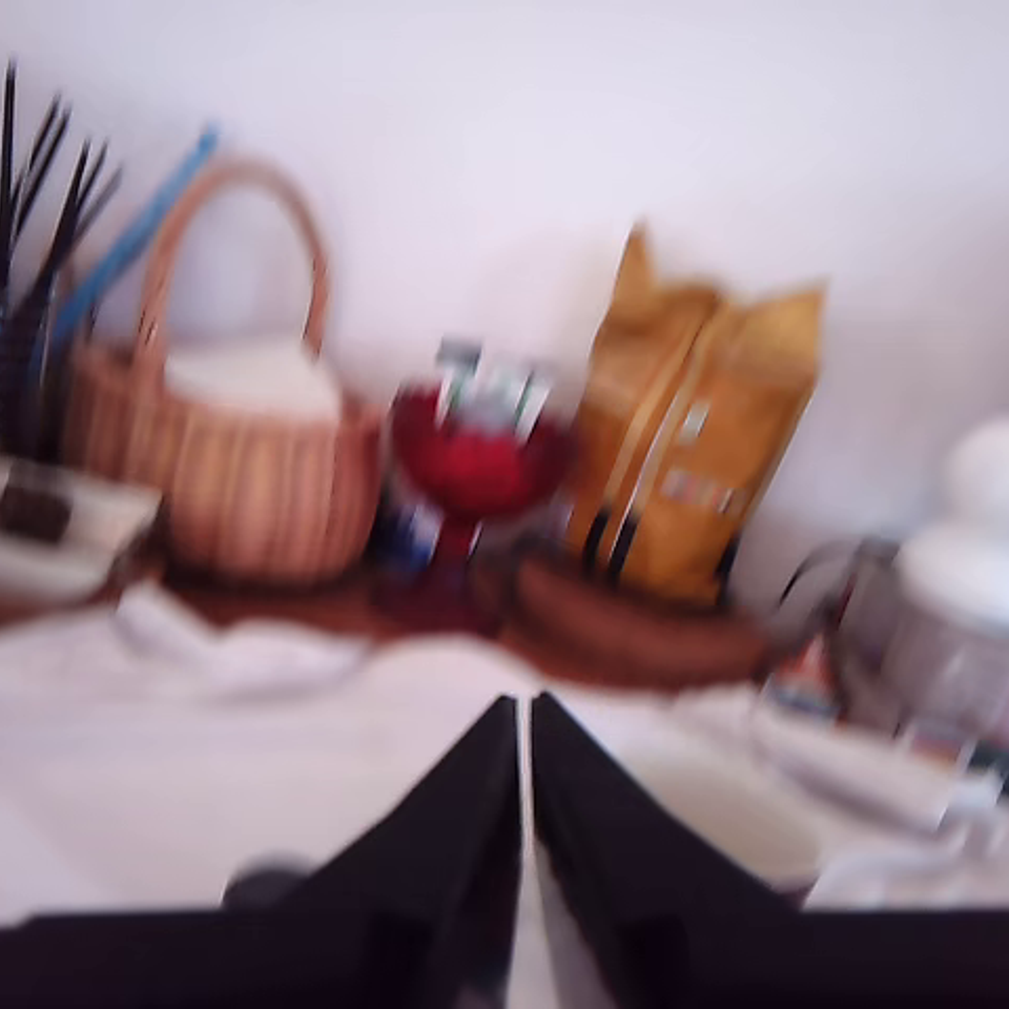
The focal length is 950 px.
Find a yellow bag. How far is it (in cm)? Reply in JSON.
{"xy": [703, 379], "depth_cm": 63.2}
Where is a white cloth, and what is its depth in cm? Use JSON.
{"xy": [30, 768], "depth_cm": 37.7}
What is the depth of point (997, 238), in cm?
67.1
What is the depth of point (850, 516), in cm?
73.5
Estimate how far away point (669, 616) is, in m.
0.660
